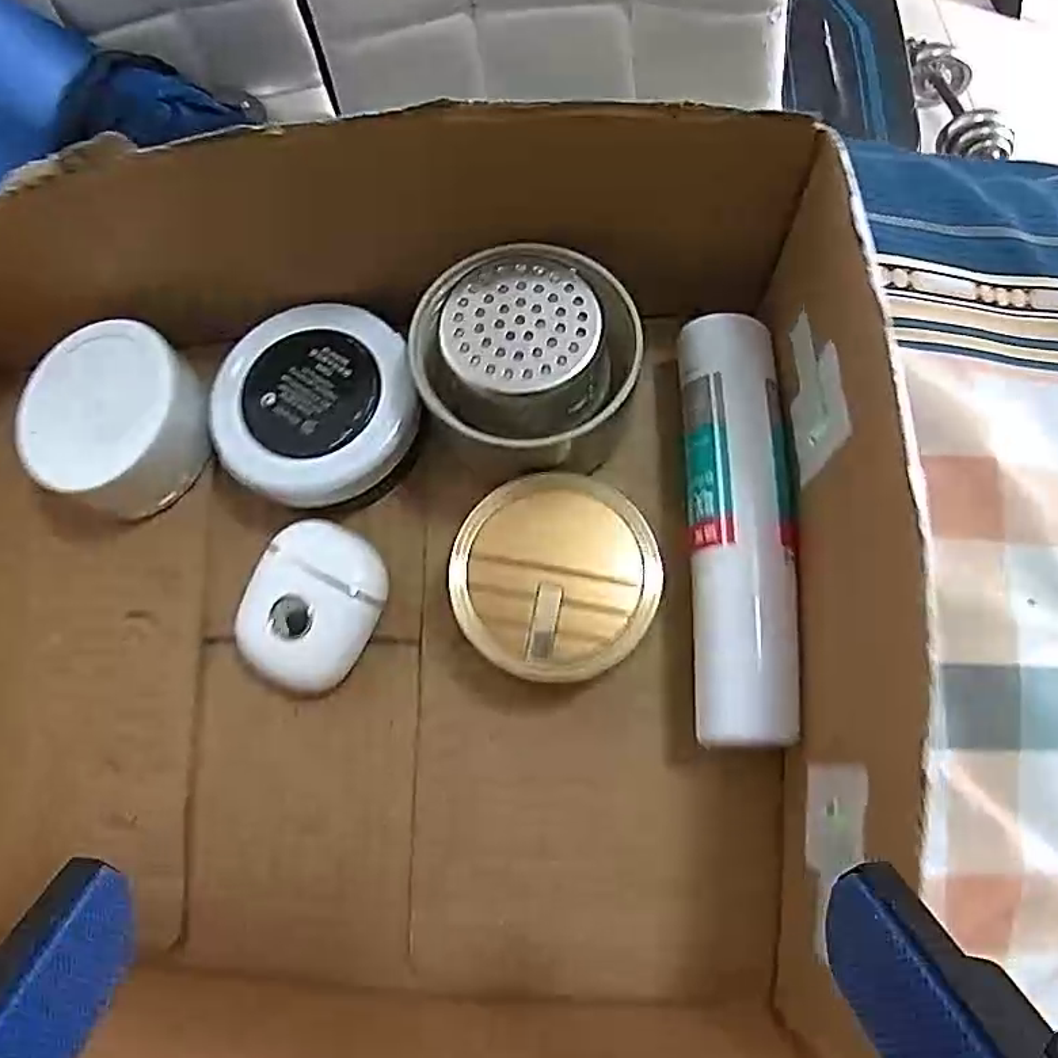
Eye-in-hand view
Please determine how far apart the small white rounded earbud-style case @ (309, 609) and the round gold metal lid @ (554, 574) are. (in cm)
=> 8.2 centimetres.
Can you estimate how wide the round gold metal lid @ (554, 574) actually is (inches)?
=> 2.5 inches.
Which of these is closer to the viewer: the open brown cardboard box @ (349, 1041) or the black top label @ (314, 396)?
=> The open brown cardboard box.
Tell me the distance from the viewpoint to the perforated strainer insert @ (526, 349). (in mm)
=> 224 millimetres.
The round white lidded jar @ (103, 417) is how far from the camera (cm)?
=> 26.0 centimetres.
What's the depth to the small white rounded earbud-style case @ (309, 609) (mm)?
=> 270 millimetres.
